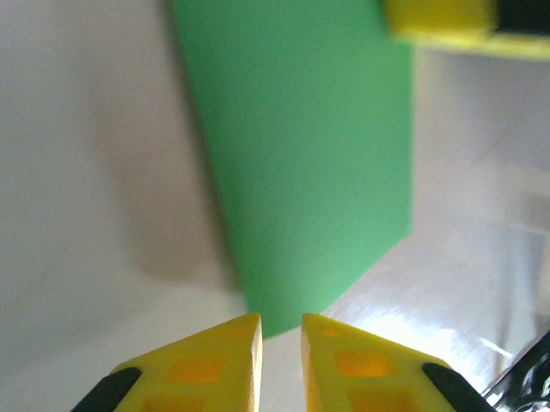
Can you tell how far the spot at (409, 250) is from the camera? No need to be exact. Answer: Somewhere near 17cm.
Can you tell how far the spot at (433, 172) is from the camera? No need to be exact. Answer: Somewhere near 16cm.
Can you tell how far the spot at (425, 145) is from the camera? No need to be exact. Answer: Somewhere near 16cm.
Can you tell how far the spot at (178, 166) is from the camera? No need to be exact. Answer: Somewhere near 10cm.
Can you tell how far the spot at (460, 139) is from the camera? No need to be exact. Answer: Somewhere near 17cm.
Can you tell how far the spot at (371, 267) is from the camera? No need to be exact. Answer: Somewhere near 16cm.
